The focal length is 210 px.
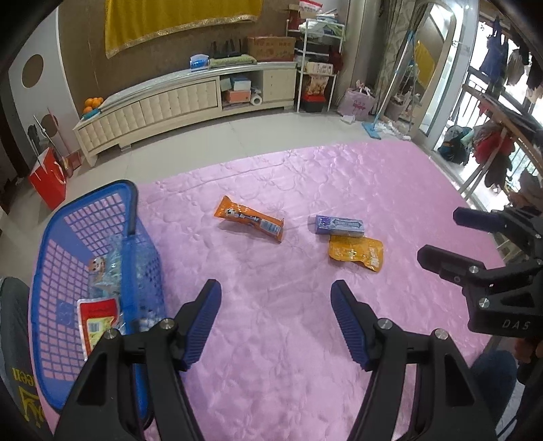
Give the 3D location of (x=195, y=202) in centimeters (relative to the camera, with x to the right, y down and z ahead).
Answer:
(-13.9, -4.4, 34.6)

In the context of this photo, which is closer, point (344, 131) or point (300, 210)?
point (300, 210)

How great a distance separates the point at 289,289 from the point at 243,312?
6.7cm

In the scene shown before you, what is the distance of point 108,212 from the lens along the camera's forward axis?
215 millimetres

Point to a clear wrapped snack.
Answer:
(105,271)

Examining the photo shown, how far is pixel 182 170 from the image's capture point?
3.424ft

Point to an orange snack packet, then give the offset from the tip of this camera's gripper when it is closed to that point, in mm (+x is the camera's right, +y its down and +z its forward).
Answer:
(249, 218), offset (-36, -48, 174)

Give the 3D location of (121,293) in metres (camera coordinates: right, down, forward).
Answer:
(-0.122, 0.053, 0.127)

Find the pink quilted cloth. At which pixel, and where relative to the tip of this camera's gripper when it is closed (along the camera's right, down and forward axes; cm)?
[271, 271], offset (-0.4, 2.6, 14.9)

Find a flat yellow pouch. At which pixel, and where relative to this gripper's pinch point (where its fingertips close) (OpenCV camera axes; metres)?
[356,252], offset (0.124, 0.003, 0.165)

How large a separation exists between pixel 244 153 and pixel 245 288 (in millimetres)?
1012

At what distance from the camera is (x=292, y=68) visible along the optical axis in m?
1.195

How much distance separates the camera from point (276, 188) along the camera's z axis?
0.371 metres

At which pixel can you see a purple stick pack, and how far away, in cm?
[339, 224], 30.9 cm

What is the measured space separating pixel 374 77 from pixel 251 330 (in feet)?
6.728

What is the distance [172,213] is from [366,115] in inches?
69.08

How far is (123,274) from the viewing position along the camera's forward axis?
0.449 ft

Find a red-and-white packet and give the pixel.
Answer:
(96,321)

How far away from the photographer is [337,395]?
0.597 feet

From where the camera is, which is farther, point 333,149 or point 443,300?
point 333,149

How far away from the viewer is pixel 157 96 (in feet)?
3.283

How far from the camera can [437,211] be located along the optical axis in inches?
14.32

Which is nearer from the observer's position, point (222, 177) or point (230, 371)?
point (230, 371)
